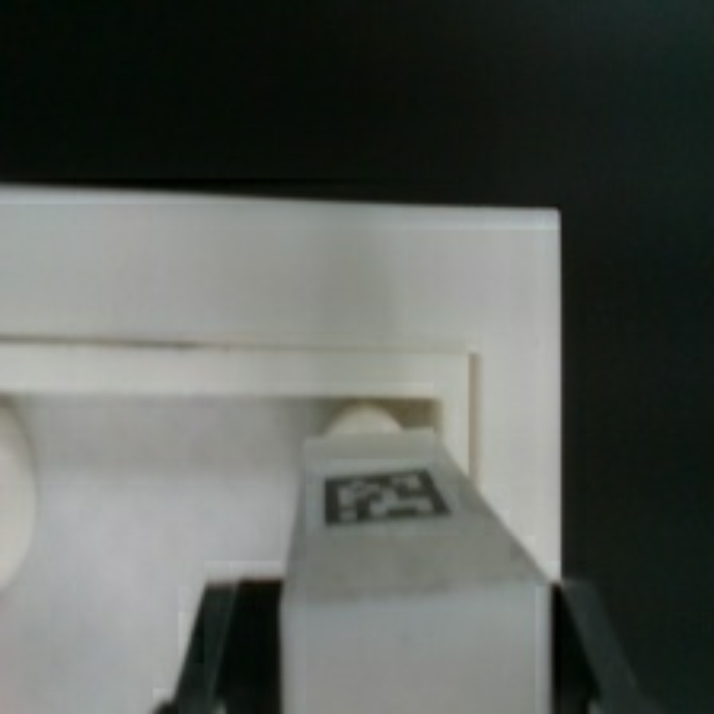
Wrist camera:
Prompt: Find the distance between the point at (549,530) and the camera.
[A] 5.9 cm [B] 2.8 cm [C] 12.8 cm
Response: C

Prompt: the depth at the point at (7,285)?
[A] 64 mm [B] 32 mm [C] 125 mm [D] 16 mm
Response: C

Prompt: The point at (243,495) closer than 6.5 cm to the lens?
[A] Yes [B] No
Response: B

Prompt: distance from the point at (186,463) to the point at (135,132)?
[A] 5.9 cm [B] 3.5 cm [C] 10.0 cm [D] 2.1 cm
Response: A

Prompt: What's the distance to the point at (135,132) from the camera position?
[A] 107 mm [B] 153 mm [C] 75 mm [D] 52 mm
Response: B

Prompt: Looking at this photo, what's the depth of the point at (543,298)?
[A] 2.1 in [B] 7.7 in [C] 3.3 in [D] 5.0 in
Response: D

